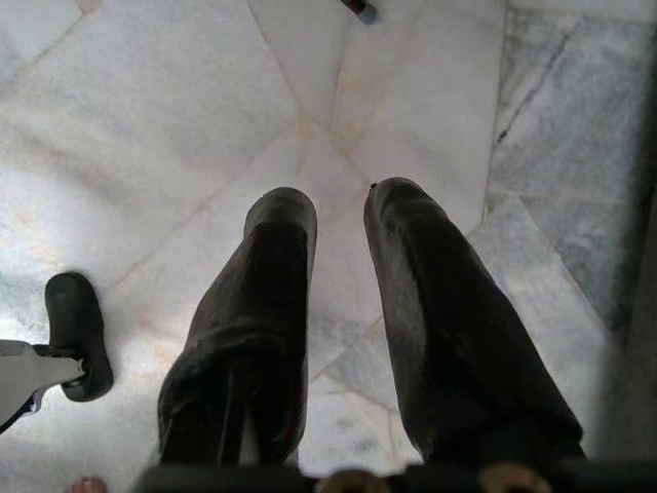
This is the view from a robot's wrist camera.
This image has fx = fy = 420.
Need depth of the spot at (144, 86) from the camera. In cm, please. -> 63.1 cm.
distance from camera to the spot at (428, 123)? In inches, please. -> About 25.9 in from the camera.
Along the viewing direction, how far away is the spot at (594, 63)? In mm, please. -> The spot at (594, 63) sits about 680 mm away.
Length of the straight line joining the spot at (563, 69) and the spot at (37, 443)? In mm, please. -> ~1025 mm
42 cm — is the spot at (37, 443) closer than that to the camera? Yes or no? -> No
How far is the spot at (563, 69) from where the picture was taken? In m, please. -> The camera is 0.675 m from the spot at (563, 69).
